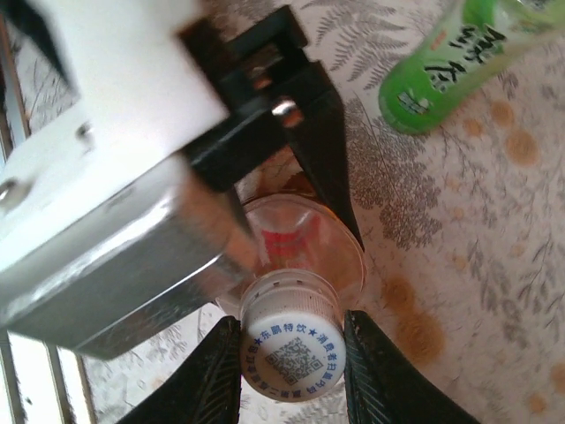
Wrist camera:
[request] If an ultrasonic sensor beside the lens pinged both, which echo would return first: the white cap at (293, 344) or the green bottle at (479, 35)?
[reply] the white cap
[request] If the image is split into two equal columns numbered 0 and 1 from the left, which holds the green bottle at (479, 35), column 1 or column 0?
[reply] column 1
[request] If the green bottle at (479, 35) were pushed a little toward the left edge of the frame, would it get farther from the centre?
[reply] no
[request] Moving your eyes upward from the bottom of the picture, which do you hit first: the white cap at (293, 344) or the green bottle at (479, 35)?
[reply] the white cap
